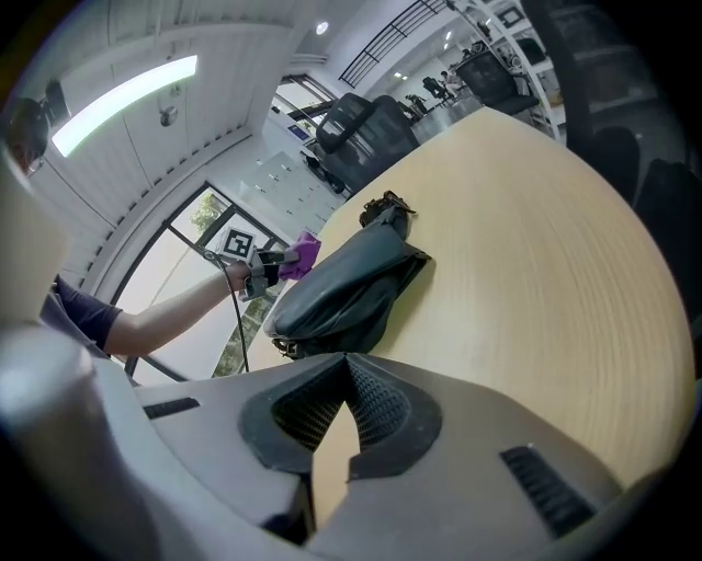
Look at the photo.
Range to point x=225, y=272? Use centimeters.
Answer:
about 29.7 centimeters
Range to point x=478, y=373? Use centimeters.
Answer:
about 9.5 centimeters
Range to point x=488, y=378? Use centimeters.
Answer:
about 8.7 centimeters
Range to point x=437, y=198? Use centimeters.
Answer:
about 26.4 centimeters
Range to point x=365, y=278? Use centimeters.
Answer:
about 19.2 centimeters
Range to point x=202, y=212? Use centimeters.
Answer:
about 200.2 centimeters
